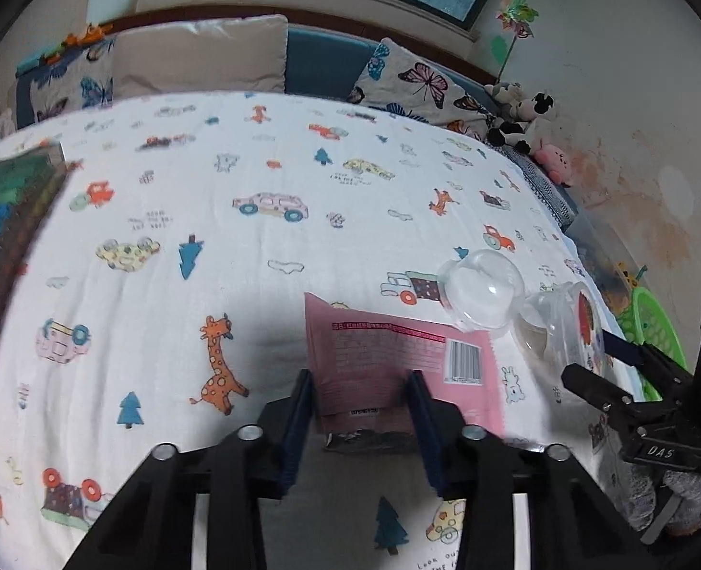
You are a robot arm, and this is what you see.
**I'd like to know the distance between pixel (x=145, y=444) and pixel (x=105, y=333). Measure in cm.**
About 6.4 centimetres.

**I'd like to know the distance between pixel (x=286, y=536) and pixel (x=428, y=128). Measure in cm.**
About 51.1 centimetres.

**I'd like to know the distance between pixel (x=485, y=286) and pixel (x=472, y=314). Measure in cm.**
About 3.5 centimetres.

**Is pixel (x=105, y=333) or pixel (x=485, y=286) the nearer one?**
Pixel (x=105, y=333) sits closer.

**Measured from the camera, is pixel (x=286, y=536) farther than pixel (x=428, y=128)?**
no

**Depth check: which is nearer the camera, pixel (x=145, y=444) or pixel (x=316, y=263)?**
Going with pixel (x=145, y=444).

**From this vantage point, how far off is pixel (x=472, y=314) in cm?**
It's about 19.8 centimetres away.

